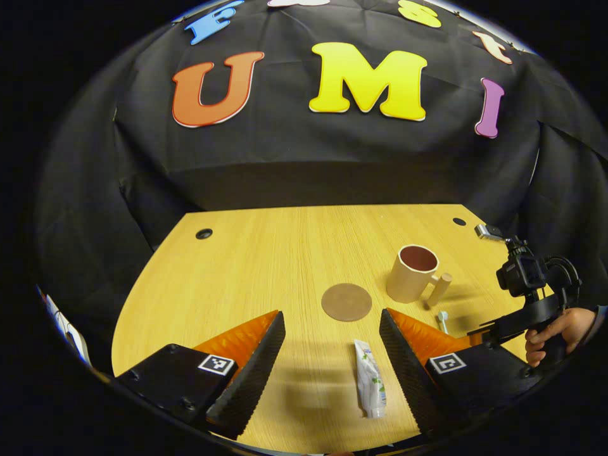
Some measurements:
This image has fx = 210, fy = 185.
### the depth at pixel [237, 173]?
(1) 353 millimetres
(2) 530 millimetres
(2) 530 millimetres

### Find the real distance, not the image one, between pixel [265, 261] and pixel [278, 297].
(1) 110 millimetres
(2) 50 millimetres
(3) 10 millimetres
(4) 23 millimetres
(1) 110 millimetres

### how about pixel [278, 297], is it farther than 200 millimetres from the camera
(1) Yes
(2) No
(1) Yes

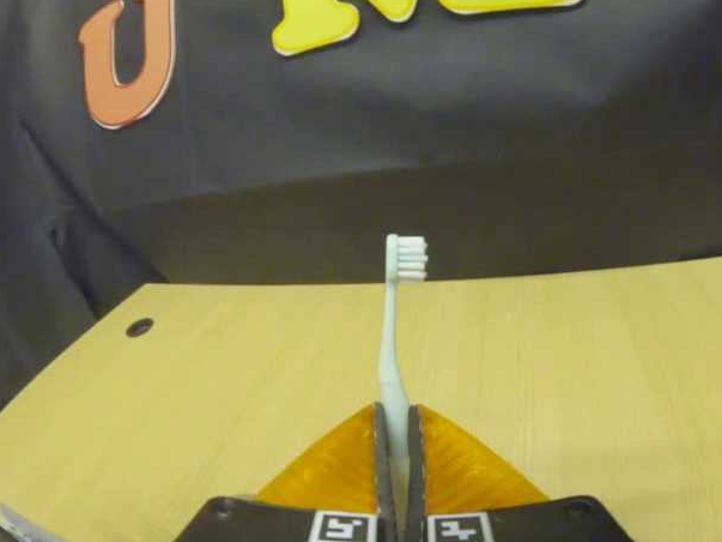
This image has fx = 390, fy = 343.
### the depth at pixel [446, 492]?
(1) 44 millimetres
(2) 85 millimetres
(2) 85 millimetres

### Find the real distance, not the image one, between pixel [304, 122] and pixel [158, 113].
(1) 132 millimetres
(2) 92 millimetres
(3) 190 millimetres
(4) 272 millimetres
(4) 272 millimetres

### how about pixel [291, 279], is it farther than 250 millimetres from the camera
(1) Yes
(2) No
(1) Yes

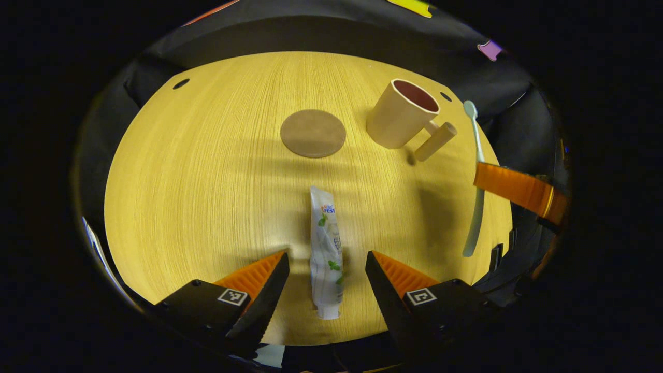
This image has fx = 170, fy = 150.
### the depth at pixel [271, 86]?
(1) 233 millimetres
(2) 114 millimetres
(1) 233 millimetres

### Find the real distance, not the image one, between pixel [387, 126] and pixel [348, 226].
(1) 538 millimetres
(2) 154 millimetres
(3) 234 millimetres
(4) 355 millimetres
(2) 154 millimetres

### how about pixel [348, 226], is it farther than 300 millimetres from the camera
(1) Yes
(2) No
(2) No

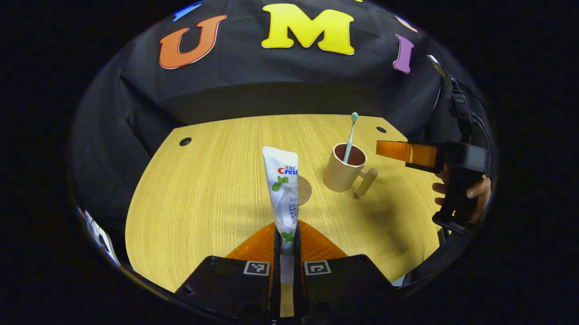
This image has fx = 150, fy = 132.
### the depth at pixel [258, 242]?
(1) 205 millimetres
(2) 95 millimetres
(2) 95 millimetres

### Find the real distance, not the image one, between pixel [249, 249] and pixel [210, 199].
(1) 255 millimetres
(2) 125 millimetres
(1) 255 millimetres

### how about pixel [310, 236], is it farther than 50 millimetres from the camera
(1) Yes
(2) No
(1) Yes

